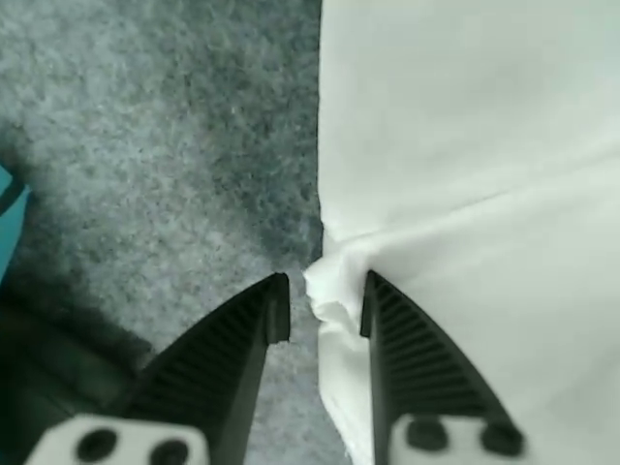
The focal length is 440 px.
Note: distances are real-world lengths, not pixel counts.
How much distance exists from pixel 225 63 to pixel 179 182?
0.040 meters

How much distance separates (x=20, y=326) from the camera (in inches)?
6.04

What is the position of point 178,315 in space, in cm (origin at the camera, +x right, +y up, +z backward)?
(-4.6, -3.2, -16.5)

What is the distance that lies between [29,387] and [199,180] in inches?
3.53

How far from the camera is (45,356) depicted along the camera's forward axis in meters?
0.152

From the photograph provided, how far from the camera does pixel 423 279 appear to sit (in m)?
0.155

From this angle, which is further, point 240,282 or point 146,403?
point 240,282

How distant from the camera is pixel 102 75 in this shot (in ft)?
0.423

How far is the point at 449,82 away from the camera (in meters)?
0.135

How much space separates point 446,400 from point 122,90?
0.389 ft

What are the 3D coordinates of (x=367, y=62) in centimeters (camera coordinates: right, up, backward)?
(2.0, 5.1, -13.4)

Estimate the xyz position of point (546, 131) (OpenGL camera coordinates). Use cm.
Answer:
(7.7, 3.1, -13.8)

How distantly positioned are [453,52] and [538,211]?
58 millimetres

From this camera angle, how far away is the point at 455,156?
0.141m

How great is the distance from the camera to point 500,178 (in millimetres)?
143

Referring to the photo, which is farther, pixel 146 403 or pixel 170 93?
pixel 170 93

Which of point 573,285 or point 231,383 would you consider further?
point 573,285

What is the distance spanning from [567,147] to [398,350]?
8.8cm

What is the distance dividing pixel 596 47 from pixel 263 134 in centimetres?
10.2

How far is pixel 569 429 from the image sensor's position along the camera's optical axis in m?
0.165

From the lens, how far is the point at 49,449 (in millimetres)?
68
